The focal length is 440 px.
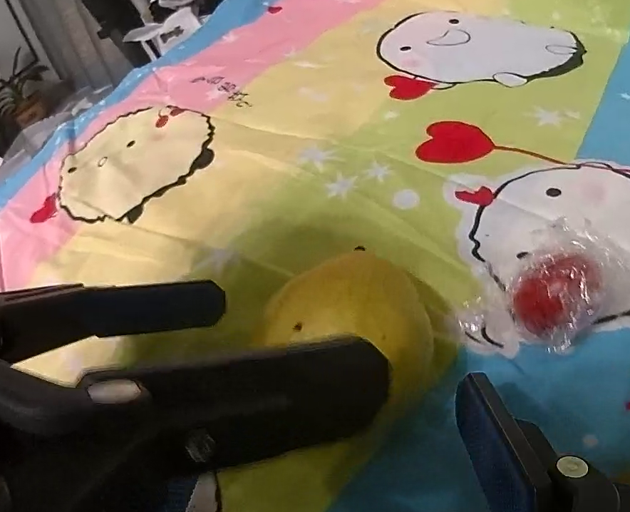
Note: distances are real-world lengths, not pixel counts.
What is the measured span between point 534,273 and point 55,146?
40.9 cm

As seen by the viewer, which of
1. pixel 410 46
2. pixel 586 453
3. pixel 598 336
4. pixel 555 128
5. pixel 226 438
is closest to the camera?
pixel 226 438

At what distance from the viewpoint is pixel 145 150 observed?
0.307 meters

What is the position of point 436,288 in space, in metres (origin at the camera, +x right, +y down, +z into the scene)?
(0.047, 0.013, 0.166)

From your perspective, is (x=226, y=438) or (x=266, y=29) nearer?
(x=226, y=438)

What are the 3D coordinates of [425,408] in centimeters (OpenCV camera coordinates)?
(3.6, 5.1, 13.6)

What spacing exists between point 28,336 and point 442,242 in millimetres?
161

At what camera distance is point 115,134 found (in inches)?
13.36

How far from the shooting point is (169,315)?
0.159 metres

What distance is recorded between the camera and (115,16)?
106.3cm

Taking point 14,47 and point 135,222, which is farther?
point 14,47

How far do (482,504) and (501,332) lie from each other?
0.062 m

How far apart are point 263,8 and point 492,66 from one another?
303 millimetres

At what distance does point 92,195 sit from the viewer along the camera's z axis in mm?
288

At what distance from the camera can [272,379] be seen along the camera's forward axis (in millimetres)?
69

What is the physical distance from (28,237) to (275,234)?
8.34 inches

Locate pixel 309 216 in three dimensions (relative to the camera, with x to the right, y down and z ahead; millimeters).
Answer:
(-3, -19, 213)

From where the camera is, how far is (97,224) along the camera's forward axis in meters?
0.263

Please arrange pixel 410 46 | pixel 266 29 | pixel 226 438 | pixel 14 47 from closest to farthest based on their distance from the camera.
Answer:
pixel 226 438
pixel 410 46
pixel 266 29
pixel 14 47

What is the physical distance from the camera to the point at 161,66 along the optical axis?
0.408 meters

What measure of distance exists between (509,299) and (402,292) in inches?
2.36

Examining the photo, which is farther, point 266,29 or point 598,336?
point 266,29

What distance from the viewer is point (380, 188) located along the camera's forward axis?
0.697 feet
